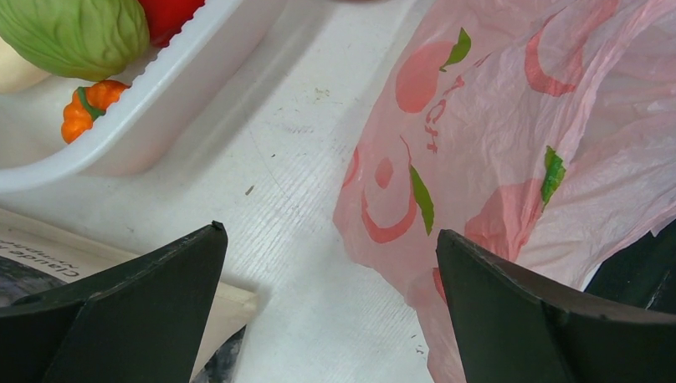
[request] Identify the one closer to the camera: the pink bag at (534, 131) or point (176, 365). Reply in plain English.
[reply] Point (176, 365) is closest.
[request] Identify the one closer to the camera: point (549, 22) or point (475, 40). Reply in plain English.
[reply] Point (549, 22) is closest.
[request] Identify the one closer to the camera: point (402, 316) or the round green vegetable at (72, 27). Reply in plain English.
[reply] The round green vegetable at (72, 27) is closest.
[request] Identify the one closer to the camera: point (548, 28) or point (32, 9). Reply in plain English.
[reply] Point (548, 28) is closest.
